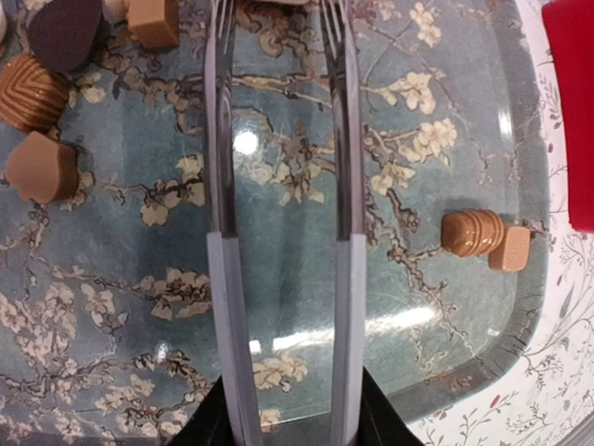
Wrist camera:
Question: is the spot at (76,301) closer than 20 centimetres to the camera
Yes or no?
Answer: Yes.

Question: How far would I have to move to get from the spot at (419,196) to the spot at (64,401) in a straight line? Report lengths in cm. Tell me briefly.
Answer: About 19.4 centimetres.

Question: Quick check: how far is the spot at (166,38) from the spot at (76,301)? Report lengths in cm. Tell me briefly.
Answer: About 10.8 centimetres, straight-line.

